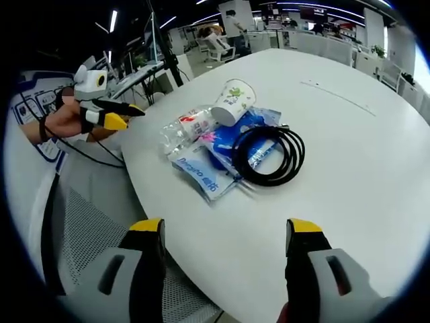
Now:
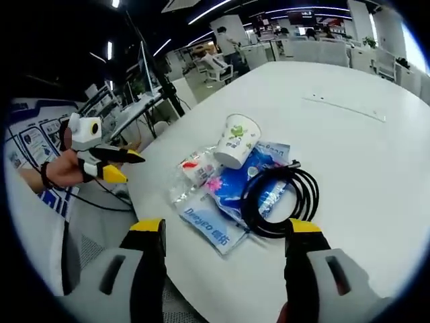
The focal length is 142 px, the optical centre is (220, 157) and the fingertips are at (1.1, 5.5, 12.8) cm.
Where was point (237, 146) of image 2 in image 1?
[234, 104]
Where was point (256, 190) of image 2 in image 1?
[246, 144]
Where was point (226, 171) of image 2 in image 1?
[220, 128]
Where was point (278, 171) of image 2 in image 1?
[268, 130]
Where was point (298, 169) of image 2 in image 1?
[287, 130]
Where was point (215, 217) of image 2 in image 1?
[205, 166]
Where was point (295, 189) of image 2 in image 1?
[283, 148]
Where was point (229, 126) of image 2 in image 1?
[228, 88]
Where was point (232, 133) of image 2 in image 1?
[230, 93]
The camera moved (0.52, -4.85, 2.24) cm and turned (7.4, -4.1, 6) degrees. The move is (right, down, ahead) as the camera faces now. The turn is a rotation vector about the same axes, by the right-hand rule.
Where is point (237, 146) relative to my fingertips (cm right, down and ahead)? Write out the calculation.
Match in image 1: (234, 104)
Lens distortion: too large to triangulate
Depth by eye: about 22.3 cm
Right of the camera = (x - centre x) * depth / focal length = (237 - 220) * 22.3 / 142 = 2.7 cm
Down from the camera = (y - centre y) * depth / focal length = (146 - 157) * 22.3 / 142 = -1.7 cm
Offset = (right, down, depth) - fingertips = (2.7, -1.7, 22.3) - (1.1, 5.5, 12.8) = (1.6, -7.2, 9.5) cm
Between the fingers? no
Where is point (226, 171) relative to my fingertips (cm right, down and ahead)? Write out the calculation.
Match in image 1: (220, 128)
Lens distortion: small
Corrected for the turn = (220, 128) rotated by (-7.4, 4.1, -6) degrees = (228, 146)
Disparity in y = 146 - 171 = -25 px
Pixels from centre = 146 - 157 = -11 px
Depth = (focal length * move down - pixels from centre * move ahead) / disparity = (142 * (-4.85) - (-11) * 2.24) / (-25) = (-688.7 - (-24.64)) / (-25) = -664.06 / (-25) = 26.6 cm
Right of the camera: about 1.0 cm
Down from the camera: about 2.5 cm
Offset = (right, down, depth) - fingertips = (1.0, 2.5, 26.6) - (1.1, 5.5, 12.8) = (-0.1, -3.0, 13.8) cm
Between the fingers? no
